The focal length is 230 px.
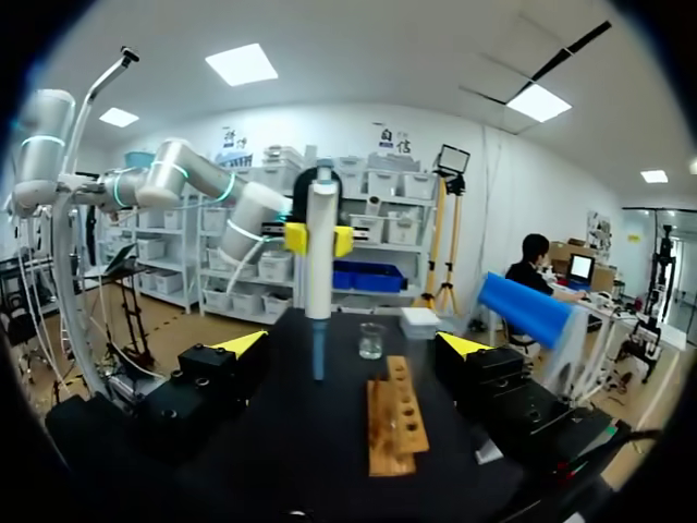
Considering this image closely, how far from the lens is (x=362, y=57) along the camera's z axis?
148.5 centimetres

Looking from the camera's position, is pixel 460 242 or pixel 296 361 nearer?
pixel 296 361

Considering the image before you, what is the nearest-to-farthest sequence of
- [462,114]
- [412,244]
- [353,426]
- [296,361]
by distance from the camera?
[353,426], [296,361], [412,244], [462,114]

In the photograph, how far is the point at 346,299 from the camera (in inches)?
91.17

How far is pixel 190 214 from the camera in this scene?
2176 mm

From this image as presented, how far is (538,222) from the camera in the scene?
2.446 metres

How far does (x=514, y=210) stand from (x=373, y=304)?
221.1 cm

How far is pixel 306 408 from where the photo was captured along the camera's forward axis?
36.0cm

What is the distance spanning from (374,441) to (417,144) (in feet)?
8.957

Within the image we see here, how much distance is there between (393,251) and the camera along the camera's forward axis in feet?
8.308

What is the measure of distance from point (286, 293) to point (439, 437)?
2.213 m

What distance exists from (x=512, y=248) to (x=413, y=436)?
120.67 inches

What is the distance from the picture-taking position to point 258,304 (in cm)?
218.0

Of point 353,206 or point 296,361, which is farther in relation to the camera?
point 353,206

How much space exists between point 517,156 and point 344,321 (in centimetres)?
320.2

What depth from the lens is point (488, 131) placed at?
232.8 cm

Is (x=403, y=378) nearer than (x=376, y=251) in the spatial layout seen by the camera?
Yes

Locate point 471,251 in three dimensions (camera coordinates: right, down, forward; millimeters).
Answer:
(1412, -41, 2501)

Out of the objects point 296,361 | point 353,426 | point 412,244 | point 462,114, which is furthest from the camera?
point 462,114

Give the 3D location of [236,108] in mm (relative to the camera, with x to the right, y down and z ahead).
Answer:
(-1571, -1974, 2353)

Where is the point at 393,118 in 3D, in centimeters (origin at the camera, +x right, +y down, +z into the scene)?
(48.0, -161.1, 235.1)

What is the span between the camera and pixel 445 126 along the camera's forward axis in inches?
92.38

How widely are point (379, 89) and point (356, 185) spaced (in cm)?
120.3
